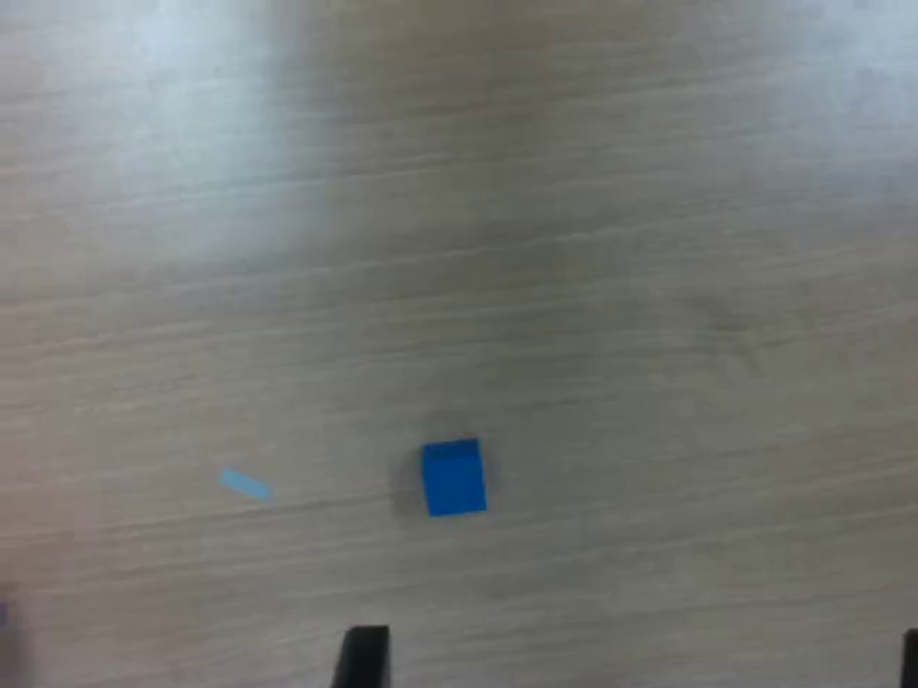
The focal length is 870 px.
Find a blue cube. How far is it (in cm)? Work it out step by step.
Location: (451, 465)
Edges: (448, 441), (457, 514)
Apparent size = sqrt((457 - 448)**2 + (514 - 441)**2) = 74 px
Physical size ~ 3.2 cm
Depth = focal length * physical size / apparent size = 870 * 3.2 / 74 = 37.6 cm
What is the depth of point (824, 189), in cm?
38.0
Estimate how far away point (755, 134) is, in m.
0.374
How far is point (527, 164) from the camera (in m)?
0.373
